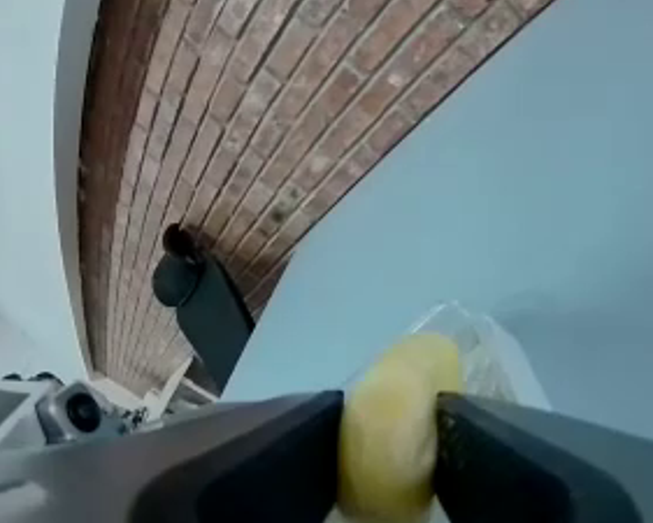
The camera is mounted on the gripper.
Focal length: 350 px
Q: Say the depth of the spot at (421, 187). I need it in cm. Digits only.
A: 42.2
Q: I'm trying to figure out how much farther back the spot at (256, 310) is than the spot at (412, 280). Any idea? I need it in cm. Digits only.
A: 92.9
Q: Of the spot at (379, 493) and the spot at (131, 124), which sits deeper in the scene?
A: spot at (131, 124)
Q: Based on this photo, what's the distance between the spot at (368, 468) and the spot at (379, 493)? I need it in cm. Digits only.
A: 0.9
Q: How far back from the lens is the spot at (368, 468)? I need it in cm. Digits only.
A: 9.7
